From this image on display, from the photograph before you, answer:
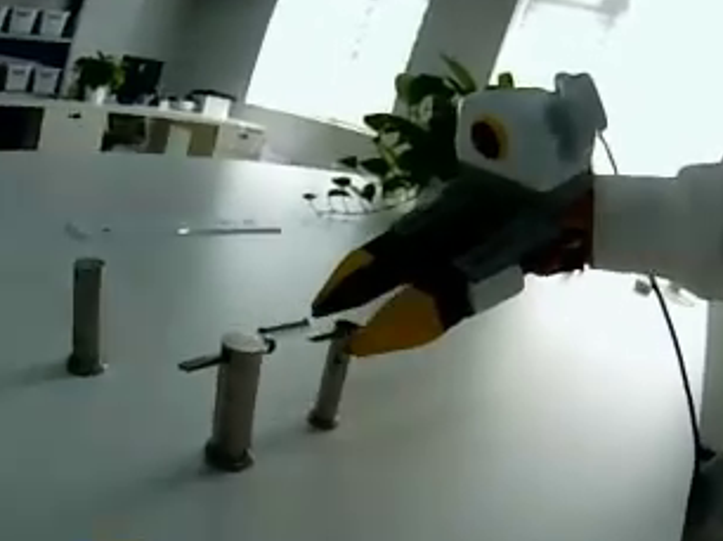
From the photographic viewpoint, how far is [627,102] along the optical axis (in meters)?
2.20

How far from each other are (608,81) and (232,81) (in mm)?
3392

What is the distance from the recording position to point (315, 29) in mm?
3738

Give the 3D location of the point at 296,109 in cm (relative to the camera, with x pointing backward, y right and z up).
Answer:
(-387.0, -53.9, 129.4)

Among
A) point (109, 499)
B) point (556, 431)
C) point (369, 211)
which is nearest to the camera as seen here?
point (109, 499)

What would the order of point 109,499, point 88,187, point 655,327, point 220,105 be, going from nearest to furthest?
point 109,499, point 88,187, point 655,327, point 220,105

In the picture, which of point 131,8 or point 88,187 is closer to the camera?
point 88,187

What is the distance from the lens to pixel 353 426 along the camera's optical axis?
0.945ft

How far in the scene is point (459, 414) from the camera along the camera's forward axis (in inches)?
13.09

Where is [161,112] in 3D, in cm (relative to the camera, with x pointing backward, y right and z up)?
(-311.7, -137.2, 110.0)

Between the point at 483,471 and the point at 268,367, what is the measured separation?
15.6 cm

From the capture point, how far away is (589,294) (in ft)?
2.92

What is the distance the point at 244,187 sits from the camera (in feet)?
3.07

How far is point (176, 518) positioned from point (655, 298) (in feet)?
4.21

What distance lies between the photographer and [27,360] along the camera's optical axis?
25.4 cm

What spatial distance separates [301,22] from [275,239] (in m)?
3.84

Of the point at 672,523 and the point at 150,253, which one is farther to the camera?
the point at 150,253

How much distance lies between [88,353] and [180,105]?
3.70 m

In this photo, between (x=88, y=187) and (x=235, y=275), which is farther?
(x=88, y=187)

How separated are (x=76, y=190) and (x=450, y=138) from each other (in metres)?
0.66

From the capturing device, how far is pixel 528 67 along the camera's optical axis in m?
2.56

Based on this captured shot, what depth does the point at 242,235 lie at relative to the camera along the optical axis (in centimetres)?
62.1

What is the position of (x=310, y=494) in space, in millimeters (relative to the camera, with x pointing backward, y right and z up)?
(-222, -26, -106)
